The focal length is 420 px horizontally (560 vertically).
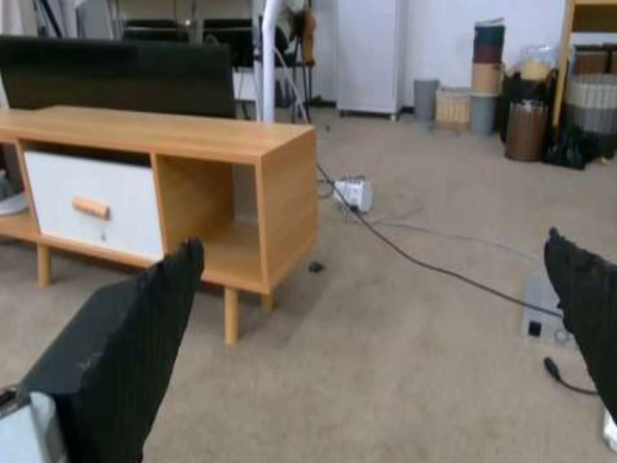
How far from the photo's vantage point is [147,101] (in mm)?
1459

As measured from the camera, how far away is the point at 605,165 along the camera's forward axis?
7.907ft

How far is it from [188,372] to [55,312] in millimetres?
518

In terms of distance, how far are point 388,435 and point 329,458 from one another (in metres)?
0.130

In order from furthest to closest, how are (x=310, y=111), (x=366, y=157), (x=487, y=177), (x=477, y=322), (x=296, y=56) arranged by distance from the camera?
(x=310, y=111) > (x=296, y=56) > (x=366, y=157) > (x=487, y=177) > (x=477, y=322)

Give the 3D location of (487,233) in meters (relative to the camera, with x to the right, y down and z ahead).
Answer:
(0.730, 0.006, 1.664)

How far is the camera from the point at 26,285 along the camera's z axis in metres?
1.441

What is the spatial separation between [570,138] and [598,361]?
2.833 metres

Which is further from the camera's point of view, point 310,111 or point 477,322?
point 310,111

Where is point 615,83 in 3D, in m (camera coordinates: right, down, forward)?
(1.879, -0.682, 2.446)

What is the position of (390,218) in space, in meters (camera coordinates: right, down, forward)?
(0.363, -0.044, 1.838)

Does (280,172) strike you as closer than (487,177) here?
Yes

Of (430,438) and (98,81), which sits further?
(98,81)

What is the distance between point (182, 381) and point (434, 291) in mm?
770

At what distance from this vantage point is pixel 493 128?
3114 mm

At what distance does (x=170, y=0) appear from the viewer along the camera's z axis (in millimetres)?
2439

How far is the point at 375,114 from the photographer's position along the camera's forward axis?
3.807 meters

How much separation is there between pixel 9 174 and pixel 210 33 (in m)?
1.493

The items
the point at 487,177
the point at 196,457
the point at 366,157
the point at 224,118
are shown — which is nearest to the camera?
the point at 196,457

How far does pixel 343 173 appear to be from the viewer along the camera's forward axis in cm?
239.9

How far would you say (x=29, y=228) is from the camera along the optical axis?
4.422ft

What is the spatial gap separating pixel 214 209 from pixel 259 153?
367 mm

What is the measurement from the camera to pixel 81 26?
12.323 feet
